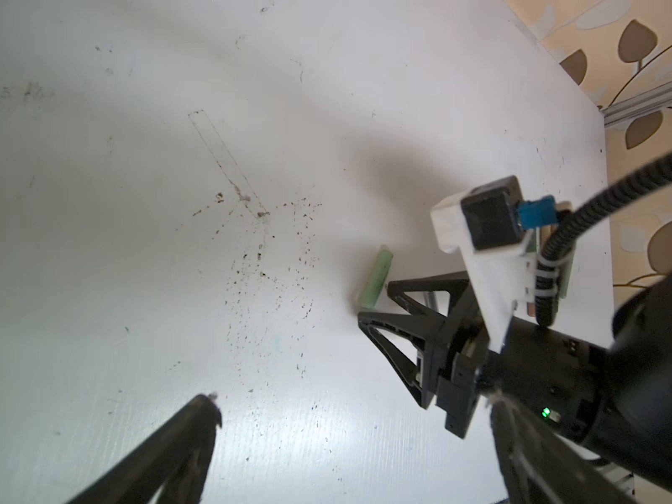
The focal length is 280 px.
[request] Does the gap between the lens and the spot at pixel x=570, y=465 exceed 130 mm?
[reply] No
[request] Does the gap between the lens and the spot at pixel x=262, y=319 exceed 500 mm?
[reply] No
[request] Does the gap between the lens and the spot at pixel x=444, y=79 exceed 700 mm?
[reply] No
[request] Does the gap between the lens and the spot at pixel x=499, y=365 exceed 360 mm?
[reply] No
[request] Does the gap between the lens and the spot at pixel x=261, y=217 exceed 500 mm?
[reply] No
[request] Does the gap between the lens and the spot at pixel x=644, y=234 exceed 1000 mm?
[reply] No
